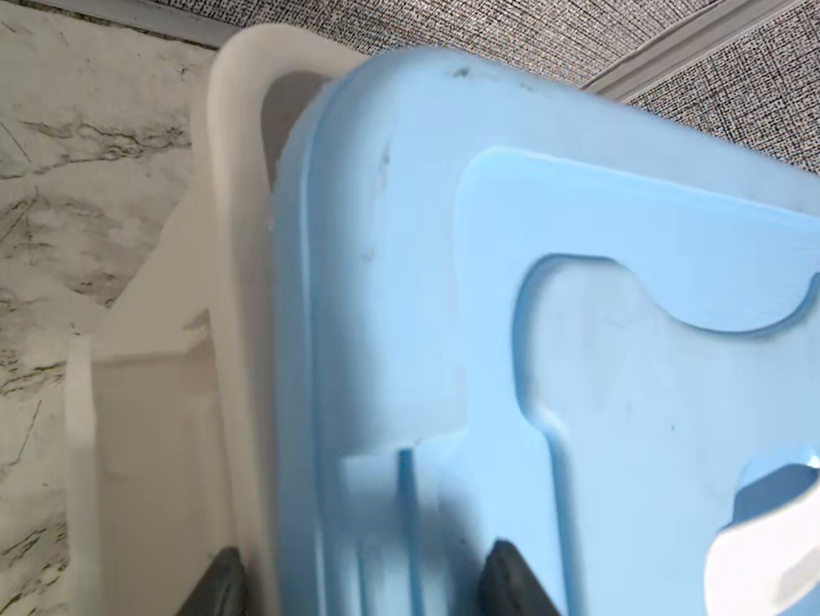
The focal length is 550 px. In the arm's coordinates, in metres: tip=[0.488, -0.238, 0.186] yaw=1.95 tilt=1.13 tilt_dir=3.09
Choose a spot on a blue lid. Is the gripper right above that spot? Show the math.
Blue lid: at (590, 326)
Going straight down, the gripper lands at: (356, 580)
Offset right in the image ≈ 0.042 m
Offset up in the image ≈ 0.046 m
Image right, in the arm's axes = (cos(yaw), sin(yaw)) = (cos(1.95), sin(1.95)) = (-0.370, 0.929)
Image up, in the arm's axes = (-sin(yaw), cos(yaw)) = (-0.929, -0.370)
Move = offset right × image right + offset up × image up = 0.042 × (-0.370, 0.929) + 0.046 × (-0.929, -0.370) = (-0.058, 0.022) m
Target = tip + move = (0.488, -0.238) + (-0.058, 0.022) = (0.430, -0.216) m
Distance to move = √((-0.058)² + 0.022²) = 0.062 m
Lined up (within 0.02 m)? 0.062 ≥ 0.02, so no
